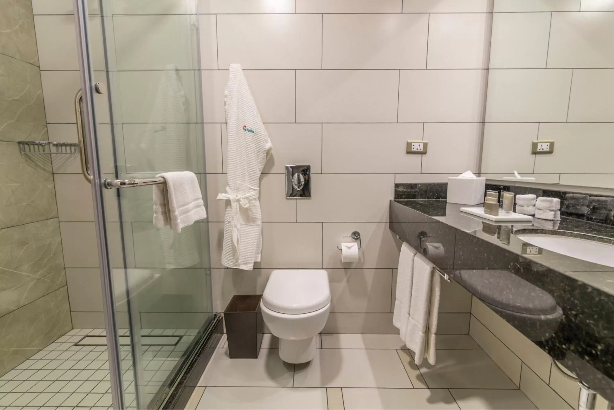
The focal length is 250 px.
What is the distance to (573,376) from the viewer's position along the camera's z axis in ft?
2.71

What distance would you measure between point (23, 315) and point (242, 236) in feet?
4.49

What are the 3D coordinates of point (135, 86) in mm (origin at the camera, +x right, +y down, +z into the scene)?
(-708, -490, 1032)

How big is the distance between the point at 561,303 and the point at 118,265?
1.26 meters

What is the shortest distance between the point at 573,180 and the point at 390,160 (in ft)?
2.82

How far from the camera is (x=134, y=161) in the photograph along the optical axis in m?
1.01

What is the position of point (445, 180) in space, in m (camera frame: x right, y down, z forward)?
(0.93, -0.16, 1.67)

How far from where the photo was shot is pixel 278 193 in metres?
1.66

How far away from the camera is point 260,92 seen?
1.58 metres

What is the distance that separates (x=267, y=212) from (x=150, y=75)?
954mm

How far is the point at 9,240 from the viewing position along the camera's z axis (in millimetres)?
1423

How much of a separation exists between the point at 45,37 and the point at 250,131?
1.39 metres

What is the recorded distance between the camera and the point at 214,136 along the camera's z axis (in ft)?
5.34

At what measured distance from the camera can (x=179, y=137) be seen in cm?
137

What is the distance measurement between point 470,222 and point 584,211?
21.8 inches

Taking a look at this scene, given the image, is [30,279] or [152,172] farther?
[30,279]

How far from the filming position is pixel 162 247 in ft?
3.97

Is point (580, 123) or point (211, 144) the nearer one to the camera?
point (580, 123)

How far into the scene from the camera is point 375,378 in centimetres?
139

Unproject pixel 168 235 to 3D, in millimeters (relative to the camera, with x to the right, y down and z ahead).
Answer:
(-694, 154, 1248)

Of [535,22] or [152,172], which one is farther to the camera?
[535,22]
